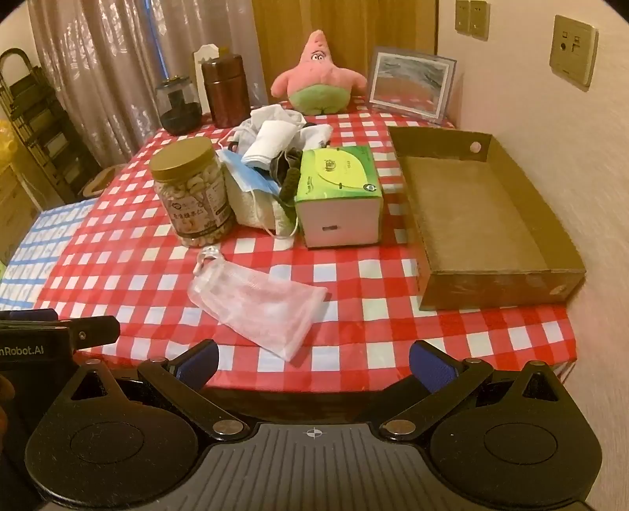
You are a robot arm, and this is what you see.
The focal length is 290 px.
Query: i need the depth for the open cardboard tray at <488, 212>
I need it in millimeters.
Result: 392 mm
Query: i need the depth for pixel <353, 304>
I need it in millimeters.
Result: 320 mm
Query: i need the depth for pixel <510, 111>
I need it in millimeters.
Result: 366 mm
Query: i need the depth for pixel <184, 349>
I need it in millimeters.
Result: 296 mm
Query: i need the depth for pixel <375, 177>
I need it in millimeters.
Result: 335 mm
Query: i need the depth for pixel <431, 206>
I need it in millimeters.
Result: 411 mm
